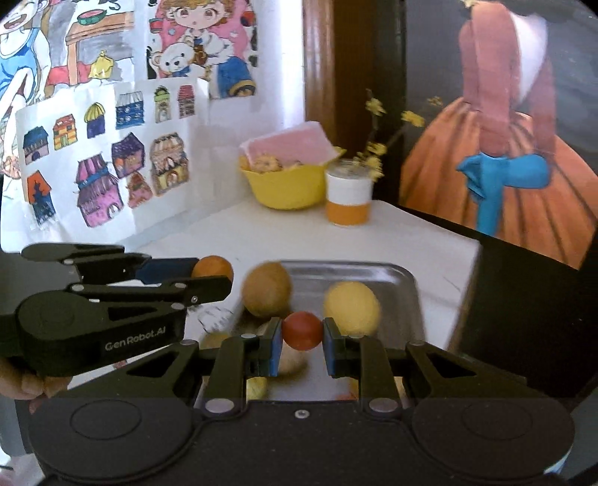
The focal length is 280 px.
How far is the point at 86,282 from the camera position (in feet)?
0.473

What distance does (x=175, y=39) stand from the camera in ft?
1.140

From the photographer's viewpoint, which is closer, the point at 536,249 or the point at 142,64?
the point at 142,64

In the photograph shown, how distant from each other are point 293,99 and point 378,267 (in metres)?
0.472

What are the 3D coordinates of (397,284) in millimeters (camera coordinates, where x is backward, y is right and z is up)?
(-337, 121, -34)

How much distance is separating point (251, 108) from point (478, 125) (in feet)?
1.802

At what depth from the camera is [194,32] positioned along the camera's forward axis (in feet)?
1.201

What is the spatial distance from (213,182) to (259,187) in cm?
10.7

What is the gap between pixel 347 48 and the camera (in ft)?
1.676

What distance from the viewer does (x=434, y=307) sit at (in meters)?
0.308

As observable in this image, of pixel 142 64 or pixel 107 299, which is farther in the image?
pixel 142 64

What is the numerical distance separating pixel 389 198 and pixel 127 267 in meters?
0.770

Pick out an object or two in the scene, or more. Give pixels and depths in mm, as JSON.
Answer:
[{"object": "yellow bowl", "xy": [288, 182], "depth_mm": 485}, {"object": "yellow lemon", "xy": [351, 307], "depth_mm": 252}, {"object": "brownish round fruit", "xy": [266, 288], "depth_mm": 295}, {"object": "small red fruit", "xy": [301, 330], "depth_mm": 130}, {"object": "orange-and-white cup", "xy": [348, 198], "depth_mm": 462}]

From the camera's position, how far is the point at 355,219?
0.483 metres

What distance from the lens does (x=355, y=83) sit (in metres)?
0.585

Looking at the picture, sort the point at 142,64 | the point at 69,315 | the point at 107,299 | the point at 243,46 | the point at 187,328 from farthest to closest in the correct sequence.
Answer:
the point at 243,46 → the point at 142,64 → the point at 187,328 → the point at 107,299 → the point at 69,315

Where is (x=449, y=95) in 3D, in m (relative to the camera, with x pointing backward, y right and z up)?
(-0.545, 0.371, 0.407)

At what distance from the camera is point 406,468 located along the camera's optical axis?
3.6cm
